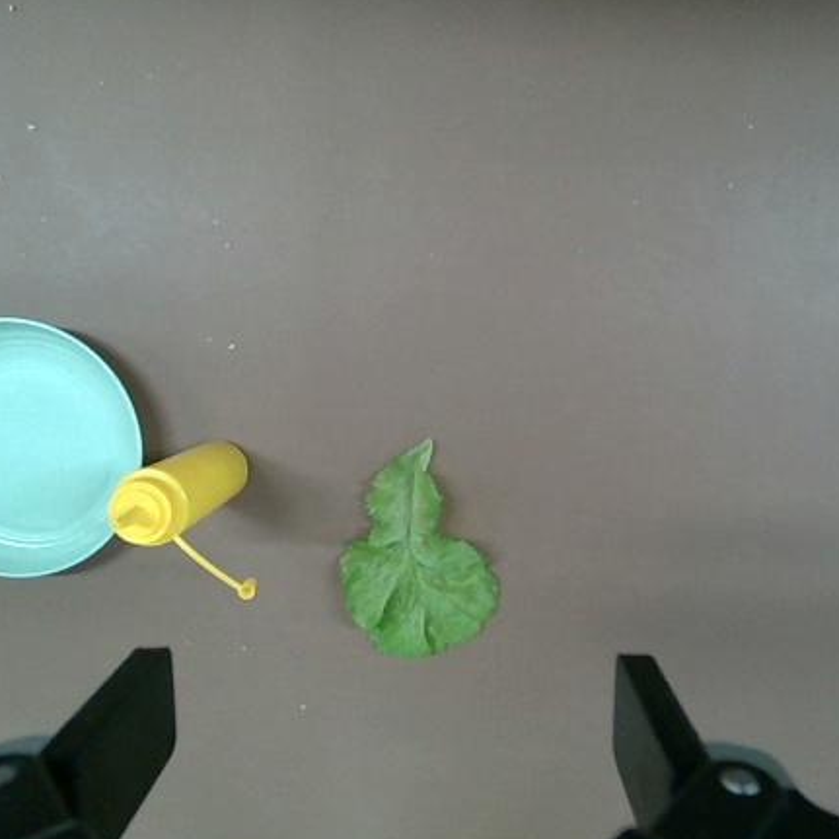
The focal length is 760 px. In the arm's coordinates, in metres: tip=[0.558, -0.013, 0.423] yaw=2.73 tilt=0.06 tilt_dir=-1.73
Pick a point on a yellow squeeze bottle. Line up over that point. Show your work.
Yellow squeeze bottle: pixel (180, 493)
Going straight down, the gripper lands at: (439, 440)
Error right in the image: about -0.154 m
Error up in the image: about -0.015 m
Image right, in the arm's axes = (cos(yaw), sin(yaw)) = (cos(2.73), sin(2.73)) = (-0.916, 0.400)
Image up, in the arm's axes = (-sin(yaw), cos(yaw)) = (-0.400, -0.916)
Move = error right * image right + error up * image up = -0.154 * (-0.916, 0.400) + (-0.015) * (-0.400, -0.916) = (0.147, -0.048) m
Goal = tip + move = (0.558, -0.013) + (0.147, -0.048) = (0.705, -0.061) m
Distance to move = sqrt(0.147^2 + (-0.048)^2) = 0.155 m
Lined up to begin with (within 0.02 m)? 0.155 >= 0.02, so no
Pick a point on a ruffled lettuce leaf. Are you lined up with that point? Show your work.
Ruffled lettuce leaf: pixel (419, 569)
Going straight down, the gripper lands at: (439, 440)
Error right in the image: about -0.017 m
Error up in the image: about -0.099 m
Image right, in the arm's axes = (cos(yaw), sin(yaw)) = (cos(2.73), sin(2.73)) = (-0.916, 0.400)
Image up, in the arm's axes = (-sin(yaw), cos(yaw)) = (-0.400, -0.916)
Move = error right * image right + error up * image up = -0.017 * (-0.916, 0.400) + (-0.099) * (-0.400, -0.916) = (0.055, 0.084) m
Goal = tip + move = (0.558, -0.013) + (0.055, 0.084) = (0.613, 0.071) m
Distance to move = sqrt(0.055^2 + 0.084^2) = 0.100 m
Lined up (within 0.02 m)? 0.100 >= 0.02, so no
